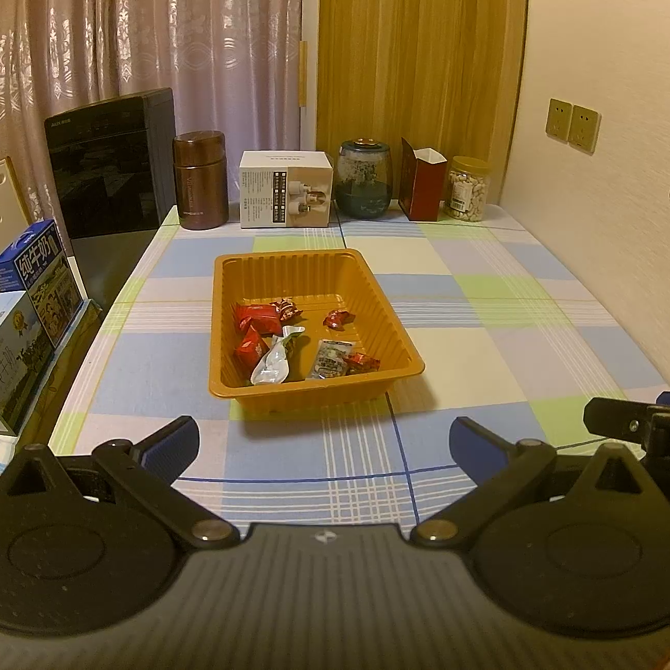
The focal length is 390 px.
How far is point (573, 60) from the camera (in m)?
0.523
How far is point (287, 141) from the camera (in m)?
1.545
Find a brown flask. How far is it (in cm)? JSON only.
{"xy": [199, 152], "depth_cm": 66.6}
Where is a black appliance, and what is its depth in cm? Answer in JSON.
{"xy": [110, 150], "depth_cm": 80.4}
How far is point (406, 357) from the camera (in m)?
0.398
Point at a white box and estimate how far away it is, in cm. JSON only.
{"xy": [284, 187], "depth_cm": 71.4}
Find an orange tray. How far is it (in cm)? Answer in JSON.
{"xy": [324, 280], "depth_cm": 57.5}
